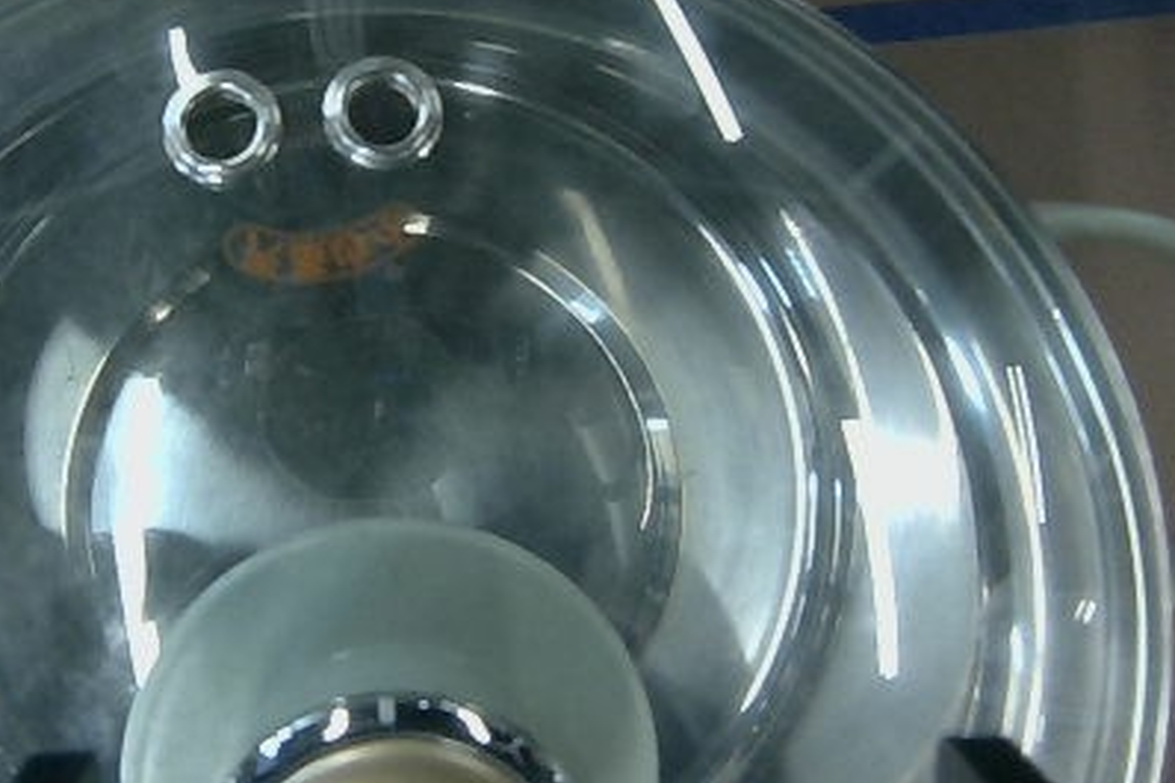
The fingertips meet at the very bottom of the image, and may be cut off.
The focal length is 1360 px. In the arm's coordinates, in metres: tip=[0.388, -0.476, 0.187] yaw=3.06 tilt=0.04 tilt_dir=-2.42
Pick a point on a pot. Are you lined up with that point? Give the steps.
Pot: at (343, 317)
Going straight down, the gripper lands at: (508, 770)
Error right in the image ≈ -0.021 m
Error up in the image ≈ 0.044 m
Image right, in the arm's axes = (cos(yaw), sin(yaw)) = (cos(3.06), sin(3.06)) = (-0.997, 0.082)
Image up, in the arm's axes = (-sin(yaw), cos(yaw)) = (-0.082, -0.997)
Move = error right × image right + error up × image up = -0.021 × (-0.997, 0.082) + 0.044 × (-0.082, -0.997) = (0.017, -0.046) m
Goal = tip + move = (0.388, -0.476) + (0.017, -0.046) = (0.405, -0.522) m
Length of the move = √(0.017² + (-0.046)²) = 0.049 m
Lined up (within 0.02 m)? 0.049 ≥ 0.02, so no
